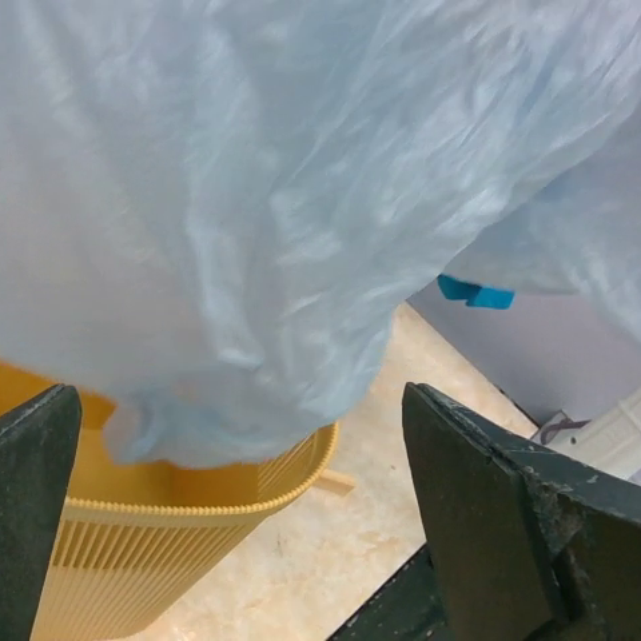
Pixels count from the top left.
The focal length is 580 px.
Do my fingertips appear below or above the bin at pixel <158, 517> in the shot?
above
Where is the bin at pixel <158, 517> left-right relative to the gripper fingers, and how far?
0.037 meters left
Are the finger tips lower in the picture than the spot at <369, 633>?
no
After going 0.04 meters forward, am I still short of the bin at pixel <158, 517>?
no
